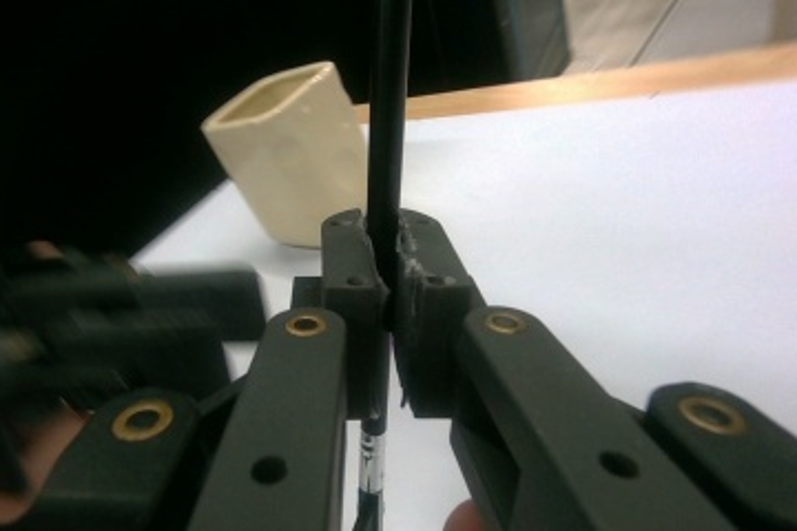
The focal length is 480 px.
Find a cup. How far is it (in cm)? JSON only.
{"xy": [282, 133], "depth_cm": 29.5}
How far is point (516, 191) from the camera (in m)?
0.32
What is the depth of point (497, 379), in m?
0.07
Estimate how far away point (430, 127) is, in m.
0.45
